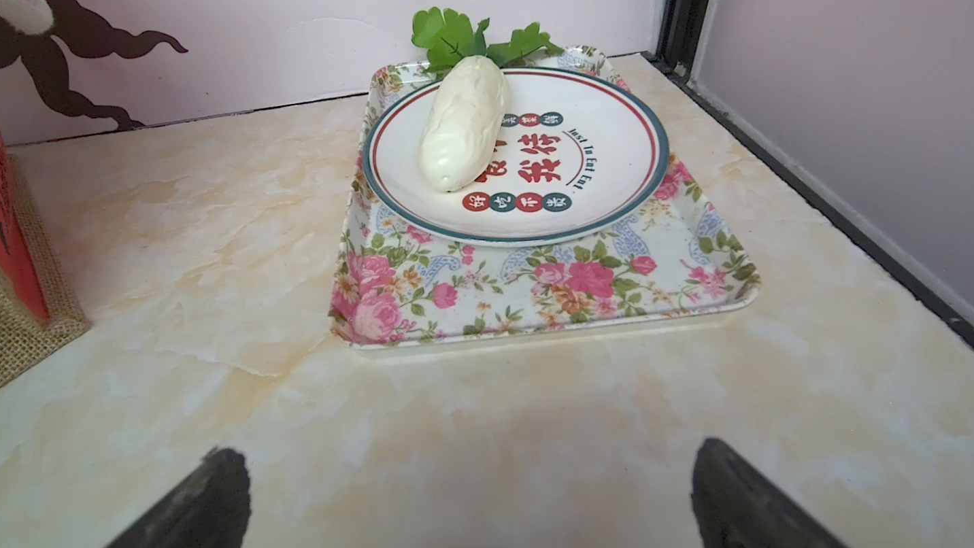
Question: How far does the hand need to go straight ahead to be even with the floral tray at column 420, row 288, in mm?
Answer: Something like 148 millimetres.

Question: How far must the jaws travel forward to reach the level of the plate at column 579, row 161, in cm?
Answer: The plate at column 579, row 161 is 23.9 centimetres ahead.

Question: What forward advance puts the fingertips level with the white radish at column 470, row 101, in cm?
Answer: The white radish at column 470, row 101: 23.6 centimetres.

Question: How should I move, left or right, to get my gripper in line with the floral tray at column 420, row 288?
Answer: My answer: left.

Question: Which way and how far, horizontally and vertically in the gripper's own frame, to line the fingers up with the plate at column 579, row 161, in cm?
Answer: The in-plane displacement from the gripper axis to the plate at column 579, row 161 amounts to 7.4 centimetres to the right and 2.5 centimetres down.

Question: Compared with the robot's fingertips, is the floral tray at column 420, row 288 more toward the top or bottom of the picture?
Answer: The floral tray at column 420, row 288 is closer to the top edge than the robot's fingertips.

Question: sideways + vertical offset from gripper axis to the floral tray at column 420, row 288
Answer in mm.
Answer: Move 29 millimetres to the left and 61 millimetres down.

